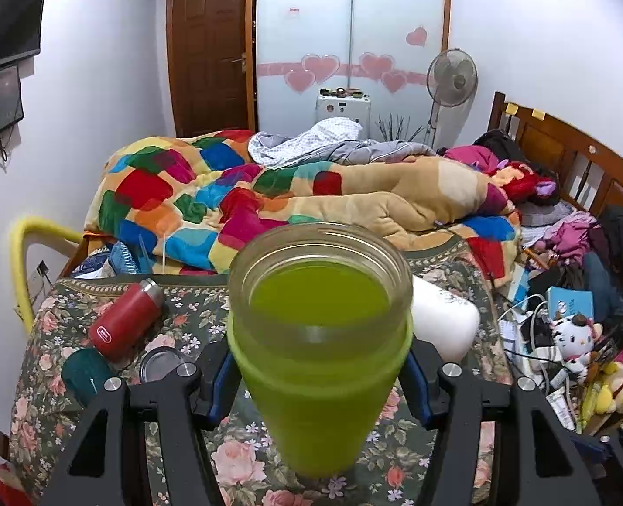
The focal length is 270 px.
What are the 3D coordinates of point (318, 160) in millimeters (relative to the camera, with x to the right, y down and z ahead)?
(20, -283, 793)

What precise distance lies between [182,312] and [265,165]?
0.649m

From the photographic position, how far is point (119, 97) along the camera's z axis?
1.366 meters

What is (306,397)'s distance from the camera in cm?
6.6

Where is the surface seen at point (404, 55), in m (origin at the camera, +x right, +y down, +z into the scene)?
(0.698, -1.516, 1.556)

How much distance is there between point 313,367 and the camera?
0.205 ft

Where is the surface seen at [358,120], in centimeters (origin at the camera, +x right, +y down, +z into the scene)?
(31.0, -88.4, 161.7)

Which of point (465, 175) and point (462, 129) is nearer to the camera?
point (465, 175)

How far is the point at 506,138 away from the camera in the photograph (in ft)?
3.248

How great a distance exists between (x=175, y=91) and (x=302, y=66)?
54.48 inches

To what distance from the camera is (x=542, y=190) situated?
0.721m

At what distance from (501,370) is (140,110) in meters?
2.662

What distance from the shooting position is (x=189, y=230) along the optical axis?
608 mm

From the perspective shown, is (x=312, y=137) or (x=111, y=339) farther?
(x=312, y=137)

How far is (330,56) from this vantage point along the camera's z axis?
1.579 metres

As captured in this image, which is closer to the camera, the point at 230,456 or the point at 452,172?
the point at 230,456

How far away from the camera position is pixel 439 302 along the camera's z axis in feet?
0.824

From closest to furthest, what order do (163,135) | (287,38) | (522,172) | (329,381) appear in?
(329,381), (522,172), (287,38), (163,135)

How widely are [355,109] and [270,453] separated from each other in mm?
1799

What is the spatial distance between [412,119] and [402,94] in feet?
0.743

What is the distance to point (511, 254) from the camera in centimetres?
56.5

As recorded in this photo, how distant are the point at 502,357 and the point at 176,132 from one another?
3.003 m

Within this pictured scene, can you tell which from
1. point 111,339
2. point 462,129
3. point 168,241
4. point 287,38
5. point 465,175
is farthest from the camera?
point 462,129
